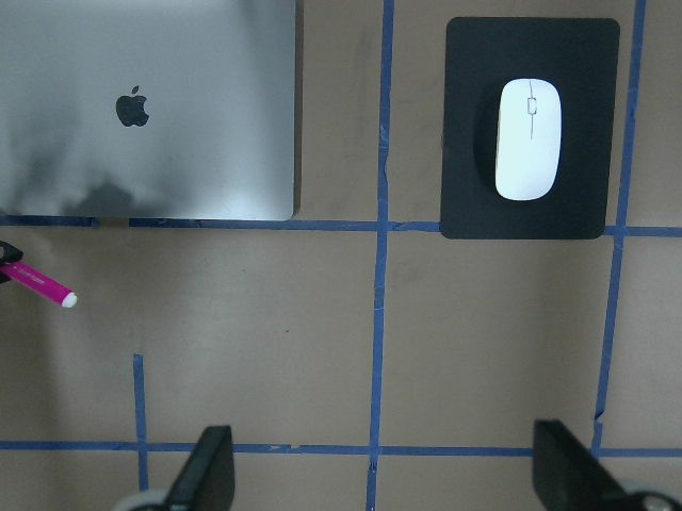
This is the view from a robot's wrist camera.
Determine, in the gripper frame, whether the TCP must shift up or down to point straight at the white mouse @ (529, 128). up
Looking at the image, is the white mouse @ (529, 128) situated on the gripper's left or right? right
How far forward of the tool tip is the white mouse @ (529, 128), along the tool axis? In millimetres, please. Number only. 314
